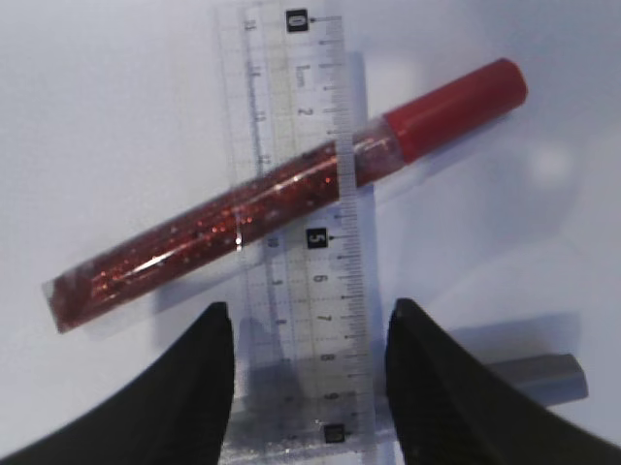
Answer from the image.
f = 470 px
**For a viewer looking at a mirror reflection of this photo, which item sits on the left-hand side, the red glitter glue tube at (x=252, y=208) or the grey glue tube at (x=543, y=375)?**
the grey glue tube

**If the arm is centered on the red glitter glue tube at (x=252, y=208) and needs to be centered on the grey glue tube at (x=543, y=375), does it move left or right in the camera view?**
right

